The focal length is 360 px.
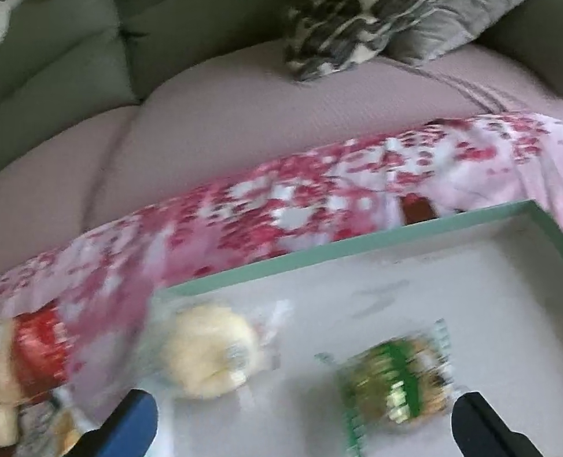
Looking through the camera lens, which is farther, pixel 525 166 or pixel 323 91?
pixel 323 91

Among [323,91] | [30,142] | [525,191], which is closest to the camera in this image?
[525,191]

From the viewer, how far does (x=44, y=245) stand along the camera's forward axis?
446 mm

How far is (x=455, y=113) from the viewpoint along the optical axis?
1.293 feet

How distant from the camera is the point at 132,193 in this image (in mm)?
429

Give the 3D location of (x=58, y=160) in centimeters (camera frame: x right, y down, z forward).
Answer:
(-48.0, -16.6, 65.4)

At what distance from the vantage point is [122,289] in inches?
11.54

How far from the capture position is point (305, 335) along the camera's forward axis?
21.7cm

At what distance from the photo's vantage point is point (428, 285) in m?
0.221

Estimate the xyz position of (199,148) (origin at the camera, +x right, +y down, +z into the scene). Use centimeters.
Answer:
(-10.5, -10.5, 44.4)

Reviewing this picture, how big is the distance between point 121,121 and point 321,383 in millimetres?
812

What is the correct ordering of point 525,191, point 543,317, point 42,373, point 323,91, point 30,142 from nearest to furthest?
point 543,317 → point 42,373 → point 525,191 → point 323,91 → point 30,142

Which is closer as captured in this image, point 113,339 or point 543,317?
point 543,317

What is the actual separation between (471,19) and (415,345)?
53.3 centimetres

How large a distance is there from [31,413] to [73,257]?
182mm

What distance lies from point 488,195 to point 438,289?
0.115 m

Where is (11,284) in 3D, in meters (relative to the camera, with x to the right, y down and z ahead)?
(-0.353, 0.054, 0.361)

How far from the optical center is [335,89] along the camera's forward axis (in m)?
0.451

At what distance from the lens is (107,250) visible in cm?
34.7

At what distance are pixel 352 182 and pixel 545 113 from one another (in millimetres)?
351

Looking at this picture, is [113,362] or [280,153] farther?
[280,153]

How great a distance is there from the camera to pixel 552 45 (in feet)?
1.281

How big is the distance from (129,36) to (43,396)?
891mm
